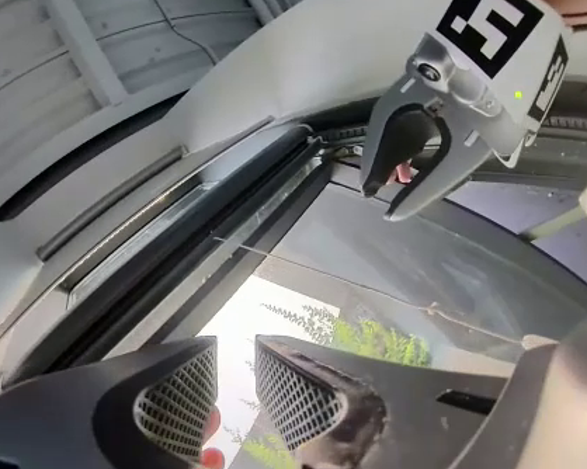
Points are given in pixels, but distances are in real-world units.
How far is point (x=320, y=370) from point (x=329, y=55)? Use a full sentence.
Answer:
From point (x=320, y=370) to point (x=329, y=55) it is 49.3 cm.
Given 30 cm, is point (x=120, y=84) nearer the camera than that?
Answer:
No
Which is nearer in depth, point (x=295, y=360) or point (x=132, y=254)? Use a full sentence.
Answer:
From the camera's viewpoint, the closer of point (x=295, y=360) and point (x=132, y=254) is point (x=295, y=360).
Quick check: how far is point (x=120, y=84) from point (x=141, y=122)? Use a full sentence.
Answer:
The distance separating point (x=120, y=84) and point (x=141, y=122) is roughly 21.9 cm.
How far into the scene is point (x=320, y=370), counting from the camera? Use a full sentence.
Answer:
Seen from the camera, point (x=320, y=370) lies at a depth of 7.1 cm.
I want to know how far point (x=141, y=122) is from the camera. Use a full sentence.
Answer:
The camera is separated from point (x=141, y=122) by 80.9 cm.
